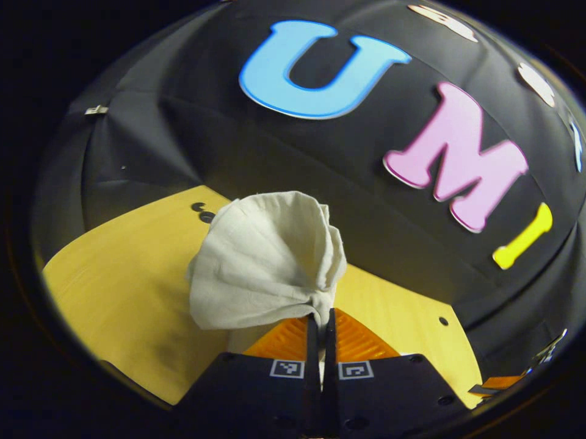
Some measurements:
Determine the distance from the trousers located at [264, 261] to pixel [332, 203].
331 millimeters
Distance from camera to pixel [433, 172] minus distance to pixel [396, 90]: what is it?
60 millimeters
closer to camera: pixel [332, 203] or the trousers located at [264, 261]?
The trousers located at [264, 261]
Depth of pixel [440, 176] from the viewer?
322 millimeters
Is pixel [337, 330] in excess of 200 millimeters from the lens? Yes or no?
No
